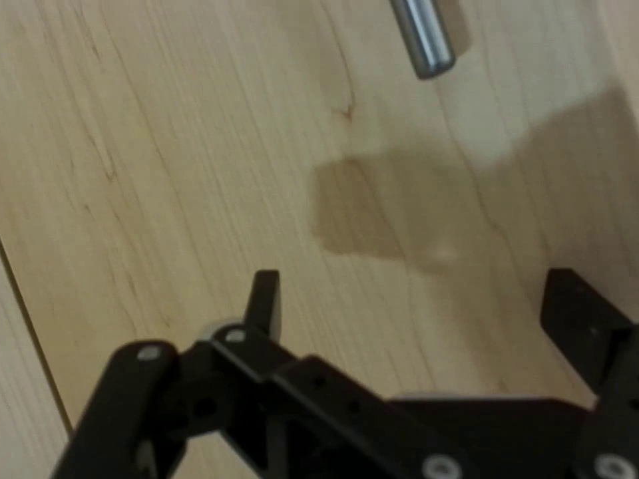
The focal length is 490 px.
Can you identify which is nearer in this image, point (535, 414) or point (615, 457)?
point (615, 457)

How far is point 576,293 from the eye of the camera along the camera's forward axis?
0.142 m

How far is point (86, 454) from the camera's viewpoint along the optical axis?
8.0 cm

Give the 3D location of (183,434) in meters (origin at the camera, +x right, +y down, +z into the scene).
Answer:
(-0.031, 0.045, 0.113)

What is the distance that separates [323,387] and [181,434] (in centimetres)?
4.4

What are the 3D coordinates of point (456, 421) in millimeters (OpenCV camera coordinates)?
(25, 33, 89)

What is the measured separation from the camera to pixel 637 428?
0.077 m

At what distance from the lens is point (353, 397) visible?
0.284 ft

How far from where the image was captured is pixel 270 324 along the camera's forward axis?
5.09 inches

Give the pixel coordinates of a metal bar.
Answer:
(423, 40)

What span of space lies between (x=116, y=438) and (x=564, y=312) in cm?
12.6

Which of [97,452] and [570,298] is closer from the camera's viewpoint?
[97,452]

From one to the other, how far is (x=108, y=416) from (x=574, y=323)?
123mm

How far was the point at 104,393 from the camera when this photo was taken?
0.309 ft

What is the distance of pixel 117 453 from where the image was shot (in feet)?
0.262

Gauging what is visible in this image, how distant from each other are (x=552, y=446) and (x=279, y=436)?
0.162 feet

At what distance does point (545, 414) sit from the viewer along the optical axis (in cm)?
9.2
